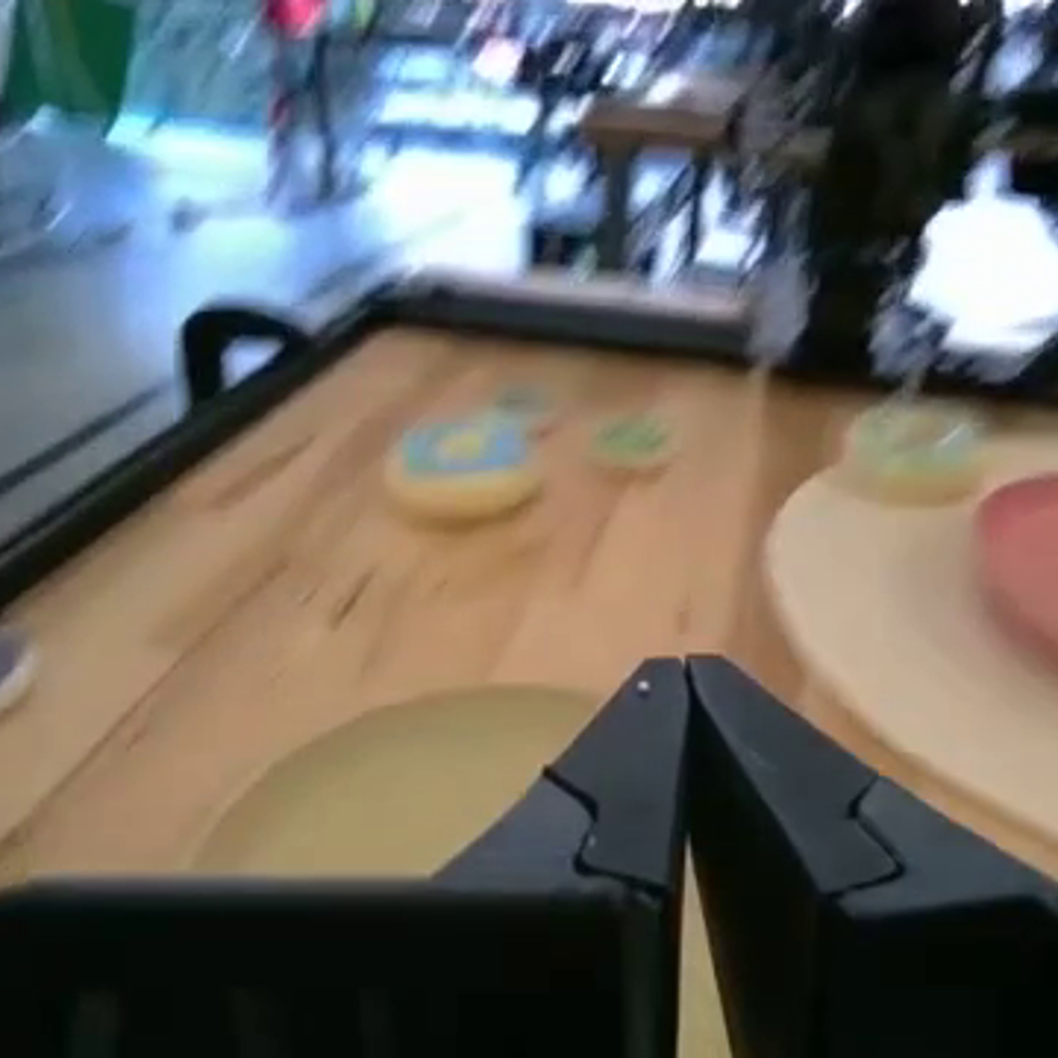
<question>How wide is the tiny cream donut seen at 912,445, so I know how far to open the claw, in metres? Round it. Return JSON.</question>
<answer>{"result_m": 0.08}</answer>
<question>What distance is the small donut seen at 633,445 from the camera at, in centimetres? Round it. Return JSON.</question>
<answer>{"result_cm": 60}</answer>
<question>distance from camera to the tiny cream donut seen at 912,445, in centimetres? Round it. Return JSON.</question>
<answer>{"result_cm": 57}</answer>
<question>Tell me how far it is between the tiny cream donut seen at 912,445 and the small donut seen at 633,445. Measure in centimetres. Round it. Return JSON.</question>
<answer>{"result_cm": 17}</answer>
